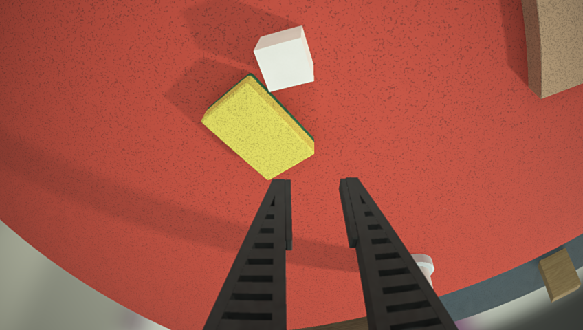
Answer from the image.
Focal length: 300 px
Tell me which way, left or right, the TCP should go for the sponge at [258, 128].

It's left for the sponge at [258, 128].

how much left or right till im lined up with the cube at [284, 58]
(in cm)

About 1.1 cm to the left, I think.

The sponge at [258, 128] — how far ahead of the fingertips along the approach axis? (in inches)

That'd be 6.3 in.

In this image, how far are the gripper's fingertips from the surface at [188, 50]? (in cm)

The surface at [188, 50] is 21.6 cm away.

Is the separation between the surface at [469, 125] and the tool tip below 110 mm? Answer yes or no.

No.

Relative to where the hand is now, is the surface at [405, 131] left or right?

The answer is right.

